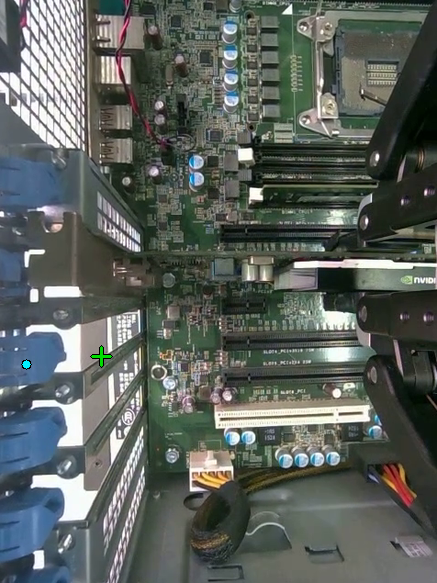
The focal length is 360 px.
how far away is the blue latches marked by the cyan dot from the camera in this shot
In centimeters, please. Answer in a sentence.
In this image, the depth of the blue latches marked by the cyan dot is roughly 8.5 centimetres.
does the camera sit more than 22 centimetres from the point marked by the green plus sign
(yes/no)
no
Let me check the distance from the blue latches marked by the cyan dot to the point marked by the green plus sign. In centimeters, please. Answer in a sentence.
The straight-line distance between the blue latches marked by the cyan dot and the point marked by the green plus sign is 3.6 centimetres.
